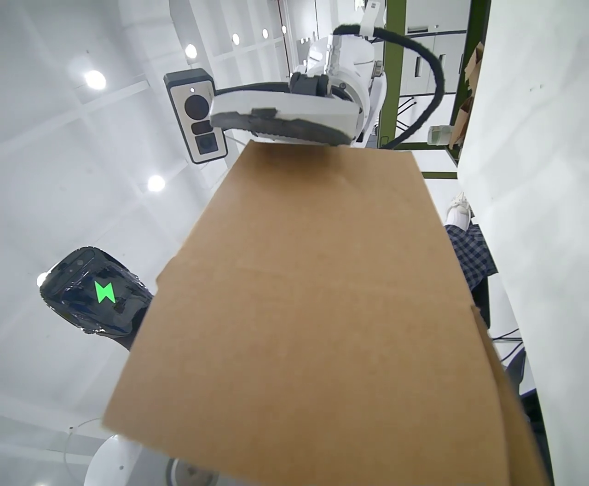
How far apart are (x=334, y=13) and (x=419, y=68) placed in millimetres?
5629

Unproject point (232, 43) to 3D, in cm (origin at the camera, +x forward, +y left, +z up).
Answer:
(445.1, 122.3, 407.0)

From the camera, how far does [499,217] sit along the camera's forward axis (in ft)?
1.065

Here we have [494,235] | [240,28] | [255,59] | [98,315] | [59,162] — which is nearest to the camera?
[494,235]

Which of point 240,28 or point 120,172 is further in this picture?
point 240,28

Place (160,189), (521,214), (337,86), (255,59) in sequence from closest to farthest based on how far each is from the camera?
(337,86), (521,214), (160,189), (255,59)

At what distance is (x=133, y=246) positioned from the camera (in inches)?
142.00

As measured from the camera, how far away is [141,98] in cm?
360.9

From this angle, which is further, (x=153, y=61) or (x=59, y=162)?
(x=153, y=61)

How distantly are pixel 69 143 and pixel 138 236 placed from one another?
1.645 meters

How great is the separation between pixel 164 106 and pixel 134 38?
3.586 feet

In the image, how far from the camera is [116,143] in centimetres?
336.8

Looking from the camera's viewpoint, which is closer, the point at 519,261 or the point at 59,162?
the point at 519,261

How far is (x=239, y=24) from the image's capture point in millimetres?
4528

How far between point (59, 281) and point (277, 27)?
24.911 ft

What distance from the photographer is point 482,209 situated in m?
0.380

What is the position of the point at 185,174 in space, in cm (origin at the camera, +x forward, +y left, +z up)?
(427.9, 205.9, 117.7)

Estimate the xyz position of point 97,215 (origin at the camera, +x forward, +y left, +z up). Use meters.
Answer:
(3.206, 2.922, 0.294)

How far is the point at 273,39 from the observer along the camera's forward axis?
544.4 cm

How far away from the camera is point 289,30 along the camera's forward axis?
5.562 metres

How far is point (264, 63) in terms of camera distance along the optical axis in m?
5.402

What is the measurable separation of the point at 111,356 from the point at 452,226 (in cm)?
472.6

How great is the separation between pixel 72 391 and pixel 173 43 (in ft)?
19.478
